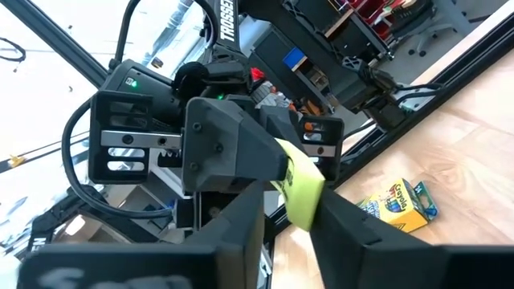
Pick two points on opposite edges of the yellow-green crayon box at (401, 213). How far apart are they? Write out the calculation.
True size ≈ 6.4 cm
Endpoints: (388, 188), (411, 230)
Size in the image = √((411 − 388)² + (230 − 188)²) = 48 px
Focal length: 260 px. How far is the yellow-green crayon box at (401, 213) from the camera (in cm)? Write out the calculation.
Depth = focal length × true size ÷ size in the image = 260 × 6.4 ÷ 48 = 34.7 cm
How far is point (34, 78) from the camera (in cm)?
280.9
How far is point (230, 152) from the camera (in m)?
0.145
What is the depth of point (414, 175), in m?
0.386
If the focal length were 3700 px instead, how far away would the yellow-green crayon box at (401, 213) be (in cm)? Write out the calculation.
Depth = focal length × true size ÷ size in the image = 3700 × 6.4 ÷ 48 = 493.3 cm
